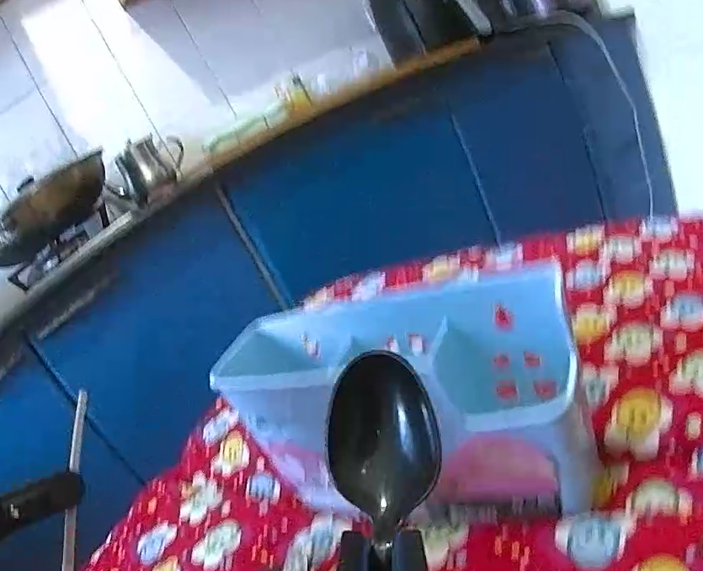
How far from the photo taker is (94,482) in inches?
29.43

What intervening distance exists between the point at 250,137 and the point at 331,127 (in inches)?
5.85

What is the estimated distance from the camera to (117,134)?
116.1 centimetres

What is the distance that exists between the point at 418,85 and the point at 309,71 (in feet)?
1.724

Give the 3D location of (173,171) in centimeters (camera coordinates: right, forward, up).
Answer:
(-41.1, 115.2, 28.4)

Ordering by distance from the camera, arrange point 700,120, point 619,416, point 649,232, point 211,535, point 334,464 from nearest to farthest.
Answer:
point 334,464, point 619,416, point 211,535, point 649,232, point 700,120

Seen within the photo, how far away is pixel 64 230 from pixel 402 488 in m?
0.979

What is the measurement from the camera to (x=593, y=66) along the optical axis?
3.830 feet

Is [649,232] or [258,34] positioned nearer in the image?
[649,232]

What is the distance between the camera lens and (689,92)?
1.178 metres

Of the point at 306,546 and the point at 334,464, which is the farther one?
the point at 306,546

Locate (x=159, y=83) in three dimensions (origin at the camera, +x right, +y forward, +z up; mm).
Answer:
(-480, 1194, 540)

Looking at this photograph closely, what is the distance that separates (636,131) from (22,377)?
1548 millimetres

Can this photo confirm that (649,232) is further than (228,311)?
No

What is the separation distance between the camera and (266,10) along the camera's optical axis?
1.283 metres

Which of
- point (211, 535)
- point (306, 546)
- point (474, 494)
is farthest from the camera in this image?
point (211, 535)

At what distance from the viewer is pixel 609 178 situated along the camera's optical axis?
1.238 m

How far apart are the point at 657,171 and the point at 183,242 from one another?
1.326m

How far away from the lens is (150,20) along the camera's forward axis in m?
1.156

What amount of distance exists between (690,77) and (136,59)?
145.0 centimetres

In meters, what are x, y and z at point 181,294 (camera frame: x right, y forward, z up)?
(-0.270, 0.796, -0.005)

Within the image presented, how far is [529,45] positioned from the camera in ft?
3.481

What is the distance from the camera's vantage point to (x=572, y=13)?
1174 millimetres
